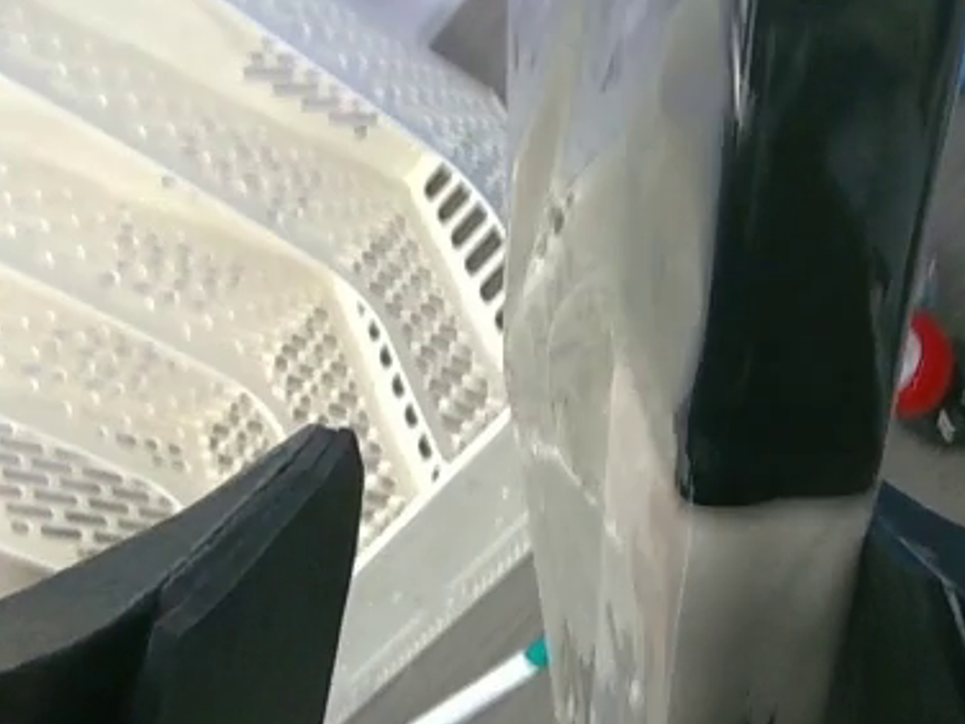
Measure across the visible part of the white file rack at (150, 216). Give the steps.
Real size ≈ 34.0 cm
Opposite edges: (15, 553), (349, 11)
Size in the image = √((349 − 15)² + (553 − 11)²) = 637 px
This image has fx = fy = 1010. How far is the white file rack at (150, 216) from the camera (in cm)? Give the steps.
Distance from the camera = focal length × real size / size in the image = 1010 × 34.0 / 637 = 53.9 cm
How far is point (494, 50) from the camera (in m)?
0.63
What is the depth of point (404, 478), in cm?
56.6
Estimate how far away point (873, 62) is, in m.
0.08
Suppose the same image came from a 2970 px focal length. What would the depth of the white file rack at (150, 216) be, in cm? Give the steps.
Distance from the camera = focal length × real size / size in the image = 2970 × 34.0 / 637 = 158.5 cm
